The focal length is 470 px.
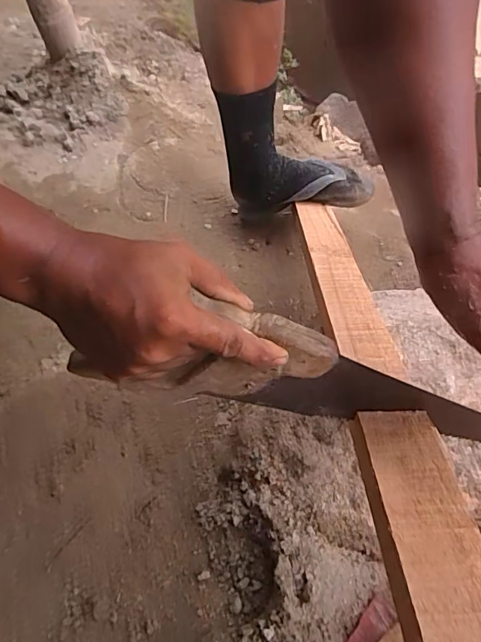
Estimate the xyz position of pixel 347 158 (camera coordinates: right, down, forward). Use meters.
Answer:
(0.281, -0.425, 1.203)

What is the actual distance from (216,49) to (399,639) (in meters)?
0.710

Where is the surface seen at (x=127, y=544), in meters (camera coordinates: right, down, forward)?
(-0.122, 0.246, 0.534)

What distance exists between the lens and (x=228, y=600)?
1.603 feet

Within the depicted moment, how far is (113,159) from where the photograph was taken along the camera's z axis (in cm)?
95.1

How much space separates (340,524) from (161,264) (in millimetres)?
354

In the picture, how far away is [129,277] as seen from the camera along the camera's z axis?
275mm

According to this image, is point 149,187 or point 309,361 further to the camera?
point 149,187

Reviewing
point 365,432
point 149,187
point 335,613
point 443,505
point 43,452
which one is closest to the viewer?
point 443,505

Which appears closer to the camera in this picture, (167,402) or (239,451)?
(239,451)

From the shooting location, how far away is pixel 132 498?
55.7 cm

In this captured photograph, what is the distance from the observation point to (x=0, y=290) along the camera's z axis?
0.932 feet

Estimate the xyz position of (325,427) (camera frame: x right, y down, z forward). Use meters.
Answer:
(0.088, 0.110, 0.480)

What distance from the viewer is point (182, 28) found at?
1.621 metres

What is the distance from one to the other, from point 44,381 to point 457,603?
541 millimetres

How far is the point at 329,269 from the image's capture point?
604mm

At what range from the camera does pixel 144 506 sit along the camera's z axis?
1.813 feet

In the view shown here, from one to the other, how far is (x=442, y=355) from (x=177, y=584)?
37.7 centimetres

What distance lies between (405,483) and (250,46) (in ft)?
1.859

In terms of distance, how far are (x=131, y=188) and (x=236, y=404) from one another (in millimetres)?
497

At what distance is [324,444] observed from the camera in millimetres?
483

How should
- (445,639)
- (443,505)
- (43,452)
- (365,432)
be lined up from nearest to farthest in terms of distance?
(445,639) < (443,505) < (365,432) < (43,452)

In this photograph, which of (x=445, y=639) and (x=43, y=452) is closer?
(x=445, y=639)
